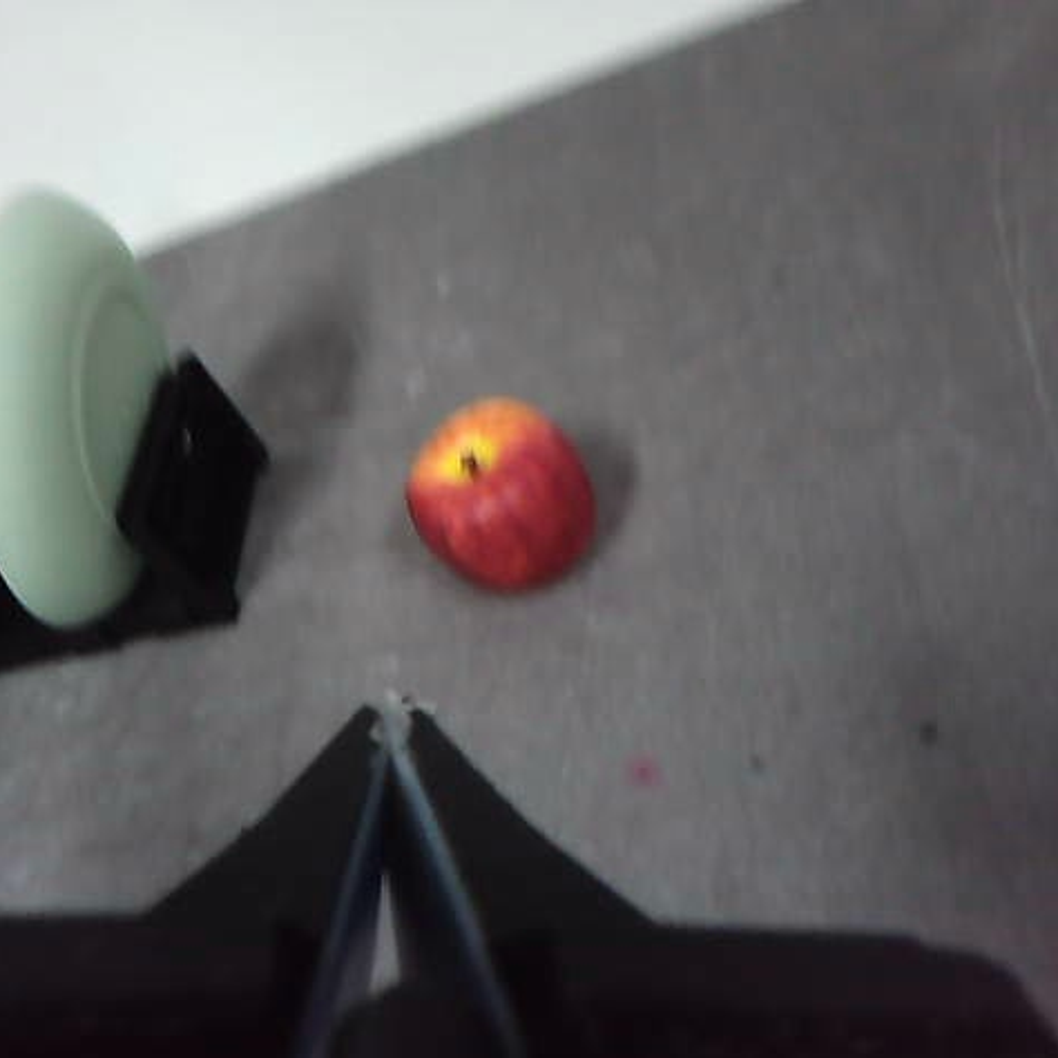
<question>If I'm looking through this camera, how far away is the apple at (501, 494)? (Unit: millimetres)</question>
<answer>375</answer>
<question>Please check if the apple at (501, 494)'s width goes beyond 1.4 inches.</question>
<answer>Yes</answer>
